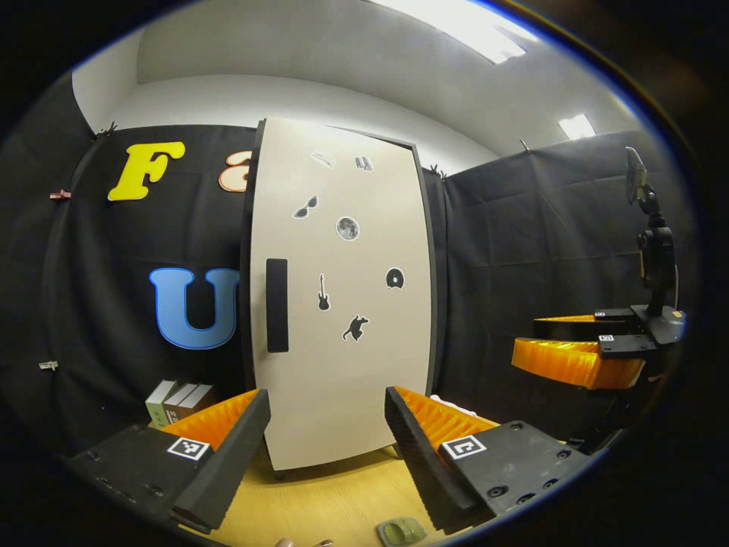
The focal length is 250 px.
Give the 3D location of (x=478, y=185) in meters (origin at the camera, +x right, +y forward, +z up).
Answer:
(0.652, 1.175, 0.544)

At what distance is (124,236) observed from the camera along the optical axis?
52.9cm

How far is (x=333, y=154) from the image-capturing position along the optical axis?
16.96 inches

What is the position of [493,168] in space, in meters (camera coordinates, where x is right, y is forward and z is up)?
(0.728, 1.071, 0.632)

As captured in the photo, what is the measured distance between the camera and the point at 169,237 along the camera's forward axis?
639 millimetres

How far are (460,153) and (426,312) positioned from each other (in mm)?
1860

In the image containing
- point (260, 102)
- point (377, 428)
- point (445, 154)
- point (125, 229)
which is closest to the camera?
point (377, 428)

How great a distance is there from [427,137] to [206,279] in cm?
175.4

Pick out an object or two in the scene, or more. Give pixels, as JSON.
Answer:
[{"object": "bench", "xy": [327, 501]}]

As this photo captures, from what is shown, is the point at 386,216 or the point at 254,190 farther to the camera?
the point at 386,216

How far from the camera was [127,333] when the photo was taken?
499mm

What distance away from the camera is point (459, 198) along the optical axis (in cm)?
128.6

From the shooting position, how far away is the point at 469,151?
1.796 meters

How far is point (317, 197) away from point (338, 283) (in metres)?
0.173

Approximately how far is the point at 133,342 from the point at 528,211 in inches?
66.54

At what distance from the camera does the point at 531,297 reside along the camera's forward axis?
33.74 inches

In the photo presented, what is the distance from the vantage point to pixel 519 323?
0.888 m

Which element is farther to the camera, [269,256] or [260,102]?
[260,102]
